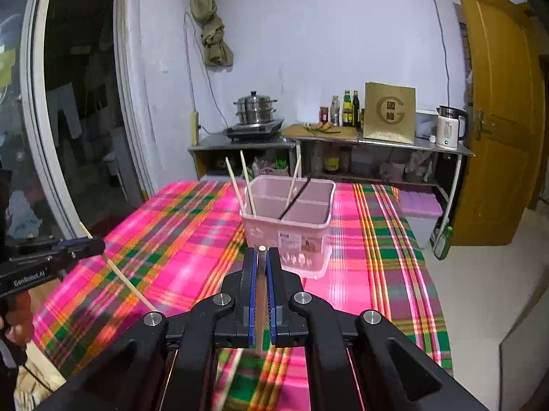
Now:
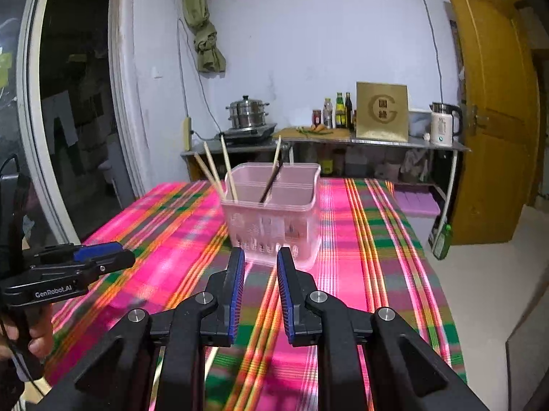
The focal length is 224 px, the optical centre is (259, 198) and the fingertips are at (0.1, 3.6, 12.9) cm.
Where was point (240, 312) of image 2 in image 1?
[256, 312]
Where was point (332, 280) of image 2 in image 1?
[342, 289]
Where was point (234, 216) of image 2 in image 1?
[253, 229]
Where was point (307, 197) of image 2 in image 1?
[323, 214]
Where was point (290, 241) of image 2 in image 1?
[305, 254]
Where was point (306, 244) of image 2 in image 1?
[319, 256]
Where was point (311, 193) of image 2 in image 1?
[326, 210]
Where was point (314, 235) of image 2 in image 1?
[326, 247]
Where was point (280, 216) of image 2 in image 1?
[298, 232]
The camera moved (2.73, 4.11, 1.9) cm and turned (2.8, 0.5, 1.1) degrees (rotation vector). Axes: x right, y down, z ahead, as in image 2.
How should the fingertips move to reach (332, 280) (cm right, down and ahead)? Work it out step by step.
Same point in image 1: (342, 289)
Lens distortion: too large to triangulate
Depth by eye ~ 30.0 cm
Right of the camera ~ 10.8 cm
Down from the camera ~ 11.9 cm
Offset = (right, down, depth) - fingertips = (10.8, 11.9, 30.0) - (0.1, 3.6, 12.9) = (10.7, 8.3, 17.1) cm
Between the fingers? no
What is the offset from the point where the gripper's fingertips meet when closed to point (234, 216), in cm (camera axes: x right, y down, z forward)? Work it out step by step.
Same point in image 1: (253, 229)
Lens distortion: small
Without the rotation = (253, 229) rotated by (-2.8, -0.5, -1.1) degrees = (252, 240)
Shift in y = 240 - 216 = 24 px
Pixels from centre = 240 - 198 = 42 px
Depth = (focal length * move down - pixels from centre * move ahead) / shift = (224 * 4.11 - 42 * 1.9) / 24 = (920.64 - 79.8) / 24 = 840.84 / 24 = 35.0 cm
Right of the camera = (x - centre x) * depth / focal length = (234 - 259) * 35.0 / 224 = -3.9 cm
Down from the camera = (y - centre y) * depth / focal length = (216 - 198) * 35.0 / 224 = 2.8 cm
Offset = (right, down, depth) - fingertips = (-3.9, 2.8, 35.0) - (0.1, 3.6, 12.9) = (-4.0, -0.8, 22.1) cm
Between the fingers? no
